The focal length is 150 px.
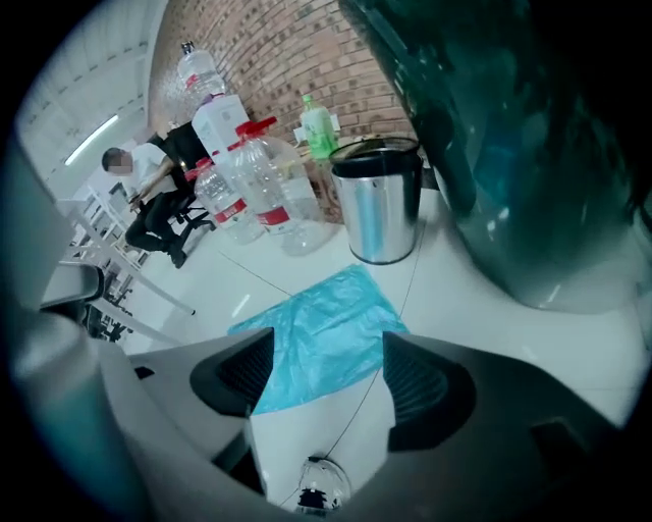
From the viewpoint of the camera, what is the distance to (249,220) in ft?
2.512

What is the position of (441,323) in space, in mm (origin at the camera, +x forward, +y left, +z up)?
(322, -291, -164)

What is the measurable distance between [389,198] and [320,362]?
1.450ft

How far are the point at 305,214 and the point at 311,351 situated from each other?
1.413 ft

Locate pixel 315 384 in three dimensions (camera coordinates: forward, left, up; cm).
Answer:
(32.1, 3.1, -31.3)

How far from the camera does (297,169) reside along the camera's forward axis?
439mm

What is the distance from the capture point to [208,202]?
62.3 cm

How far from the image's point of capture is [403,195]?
12.73 inches

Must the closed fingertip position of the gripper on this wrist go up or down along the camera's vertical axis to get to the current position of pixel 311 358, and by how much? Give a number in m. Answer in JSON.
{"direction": "down", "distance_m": 0.211}

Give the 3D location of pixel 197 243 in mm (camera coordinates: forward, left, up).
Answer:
(1197, 1236, 156)

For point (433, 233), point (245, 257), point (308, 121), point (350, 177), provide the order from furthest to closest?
1. point (245, 257)
2. point (433, 233)
3. point (308, 121)
4. point (350, 177)

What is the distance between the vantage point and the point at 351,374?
0.317 metres

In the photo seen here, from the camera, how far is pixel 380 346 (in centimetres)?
33.9

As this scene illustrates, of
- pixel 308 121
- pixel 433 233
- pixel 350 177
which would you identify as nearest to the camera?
pixel 350 177

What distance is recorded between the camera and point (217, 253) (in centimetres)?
90.9

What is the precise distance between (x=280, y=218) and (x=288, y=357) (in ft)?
1.390

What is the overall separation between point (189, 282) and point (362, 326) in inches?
42.64

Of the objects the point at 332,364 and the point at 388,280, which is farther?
the point at 388,280

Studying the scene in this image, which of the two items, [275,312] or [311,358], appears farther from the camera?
[275,312]

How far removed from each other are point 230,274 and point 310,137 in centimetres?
71.2

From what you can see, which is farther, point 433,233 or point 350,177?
point 433,233

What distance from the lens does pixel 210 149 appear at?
2.620 feet

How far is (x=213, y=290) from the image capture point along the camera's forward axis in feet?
2.229

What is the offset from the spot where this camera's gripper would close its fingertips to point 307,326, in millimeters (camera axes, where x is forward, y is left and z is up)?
(323, 53, -145)

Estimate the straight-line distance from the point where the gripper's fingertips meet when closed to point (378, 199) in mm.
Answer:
327

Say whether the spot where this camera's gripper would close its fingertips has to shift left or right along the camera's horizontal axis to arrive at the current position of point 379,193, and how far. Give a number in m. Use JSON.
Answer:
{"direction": "right", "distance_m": 0.125}

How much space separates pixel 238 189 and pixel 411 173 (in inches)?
19.37
